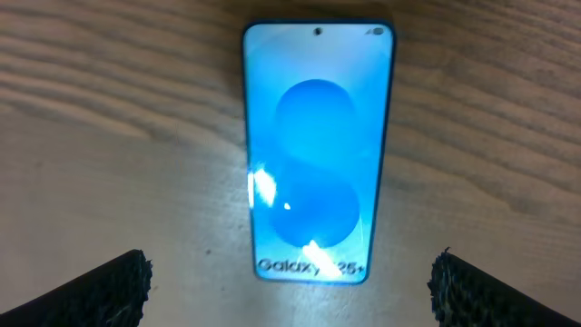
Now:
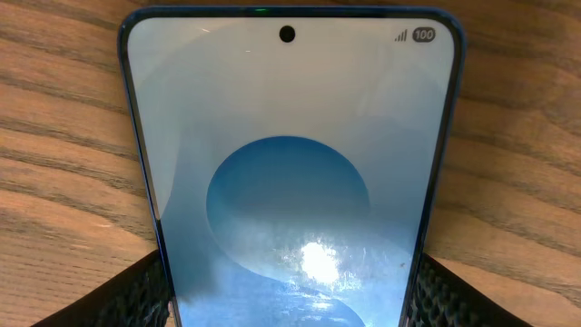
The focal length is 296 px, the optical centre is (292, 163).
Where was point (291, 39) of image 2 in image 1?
[319, 33]
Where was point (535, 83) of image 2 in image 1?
[437, 55]
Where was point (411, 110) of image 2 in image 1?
[374, 66]
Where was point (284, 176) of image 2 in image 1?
[314, 100]
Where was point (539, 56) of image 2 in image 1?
[437, 42]
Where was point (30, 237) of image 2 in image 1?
[171, 145]
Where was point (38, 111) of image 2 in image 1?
[189, 72]
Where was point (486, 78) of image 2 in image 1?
[412, 53]
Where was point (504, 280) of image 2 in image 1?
[436, 171]
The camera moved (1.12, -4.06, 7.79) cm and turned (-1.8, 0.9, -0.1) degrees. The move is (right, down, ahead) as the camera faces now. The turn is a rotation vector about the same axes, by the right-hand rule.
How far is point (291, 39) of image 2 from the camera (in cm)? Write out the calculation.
Match in image 1: (319, 33)
Lens distortion: small
Without the rotation = (319, 33) rotated by (1.8, -0.9, 0.1) degrees = (315, 22)
Parallax in x = 315 - 291 = 24 px
Pixels from centre = 315 - 292 = 23 px
Depth = (focal length * move right - pixels from centre * move ahead) / parallax = (296 * 1.12 - 23 * 7.79) / 24 = (331.52 - 179.17) / 24 = 152.35 / 24 = 6.3 cm
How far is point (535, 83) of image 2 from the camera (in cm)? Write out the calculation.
Match in image 1: (437, 55)
Lens distortion: small
Without the rotation = (437, 55) rotated by (1.8, -0.9, 0.1) degrees = (433, 45)
Parallax in x = 433 - 535 = -102 px
Pixels from centre = 433 - 292 = 141 px
Depth = (focal length * move right - pixels from centre * move ahead) / parallax = (296 * 1.12 - 141 * 7.79) / (-102) = (331.52 - 1098.39) / (-102) = -766.87 / (-102) = 7.5 cm
